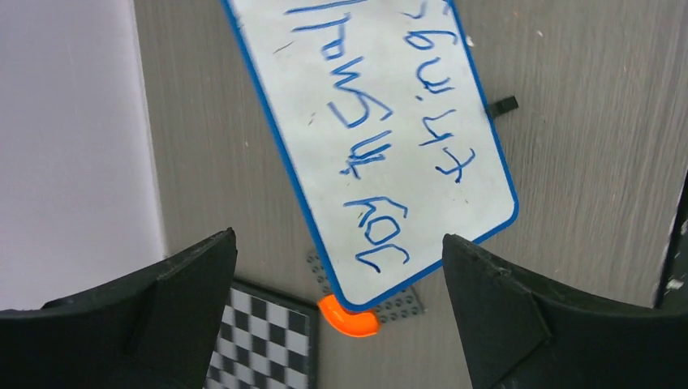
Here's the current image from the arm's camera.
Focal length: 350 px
Please estimate how far the whiteboard at (362, 68) lies ahead of the gripper tips along its pointing axis.
It's 0.184 meters.

Is the whiteboard at (362, 68) sitting left or right of the fingertips?
That's right.

